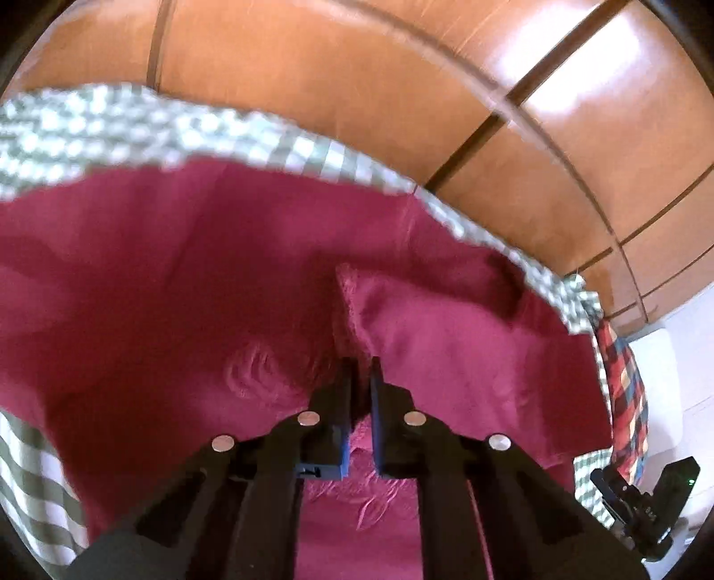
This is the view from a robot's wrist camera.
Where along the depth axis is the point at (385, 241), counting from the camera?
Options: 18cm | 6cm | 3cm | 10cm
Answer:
18cm
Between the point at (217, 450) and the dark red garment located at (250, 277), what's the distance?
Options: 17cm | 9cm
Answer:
9cm
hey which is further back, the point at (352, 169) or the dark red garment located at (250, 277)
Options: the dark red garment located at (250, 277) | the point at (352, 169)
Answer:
the point at (352, 169)
